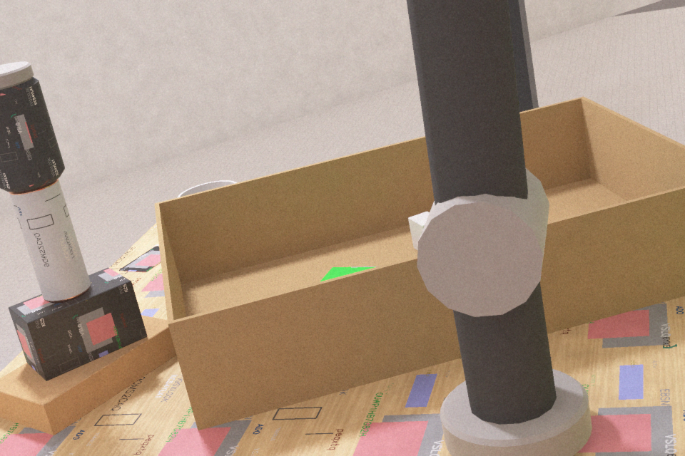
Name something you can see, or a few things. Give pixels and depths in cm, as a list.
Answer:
- box (78, 325): 116.0 cm

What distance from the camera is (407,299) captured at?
106.6 cm

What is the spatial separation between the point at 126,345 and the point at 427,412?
0.374 m

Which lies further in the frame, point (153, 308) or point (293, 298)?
point (153, 308)

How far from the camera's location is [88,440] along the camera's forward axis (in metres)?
1.091

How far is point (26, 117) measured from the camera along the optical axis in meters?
1.081

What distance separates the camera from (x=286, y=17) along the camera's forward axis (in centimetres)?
473.7

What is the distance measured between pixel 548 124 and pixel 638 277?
404 millimetres

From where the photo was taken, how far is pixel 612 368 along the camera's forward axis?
102.2 cm

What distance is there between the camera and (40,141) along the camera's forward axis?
1.095m

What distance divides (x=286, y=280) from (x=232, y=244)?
0.103 m

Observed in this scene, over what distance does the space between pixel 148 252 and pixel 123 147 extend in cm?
304.5

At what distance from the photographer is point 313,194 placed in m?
1.429

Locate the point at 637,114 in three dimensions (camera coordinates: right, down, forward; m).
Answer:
(1.089, -0.420, 3.944)

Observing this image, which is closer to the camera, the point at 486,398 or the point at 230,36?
the point at 486,398

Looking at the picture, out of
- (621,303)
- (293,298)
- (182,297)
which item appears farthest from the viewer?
(182,297)

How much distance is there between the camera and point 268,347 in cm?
105.2

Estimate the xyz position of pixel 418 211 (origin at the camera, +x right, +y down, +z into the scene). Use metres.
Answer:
(0.104, -0.023, 1.466)
